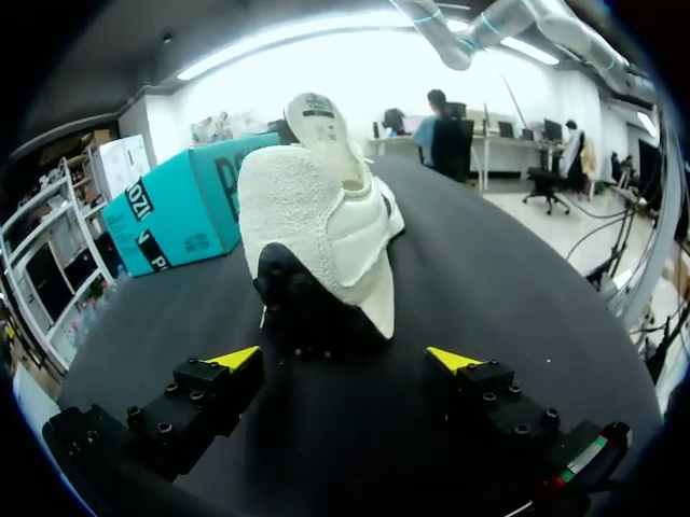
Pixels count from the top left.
Q: Estimate the distance from the camera to the teal box at x=182, y=205. Reply in plain English.
A: Roughly 0.24 metres from the viewpoint.
Q: Tell me the distance from the viewpoint to pixel x=488, y=98. Reply in plain English.
A: 2.20 metres from the camera.
Q: What's the camera depth reading for pixel x=401, y=140? Reply in plain English.
A: It's about 2.35 metres away.
Q: what is distance between the teal box at x=182, y=205 and pixel x=488, y=98
Reply in plain English.
A: About 3.89 metres apart.
Q: In the actual world, pixel x=228, y=112 is how far from pixel x=336, y=259? Reply in plain English.
A: Looks like 3.59 metres.
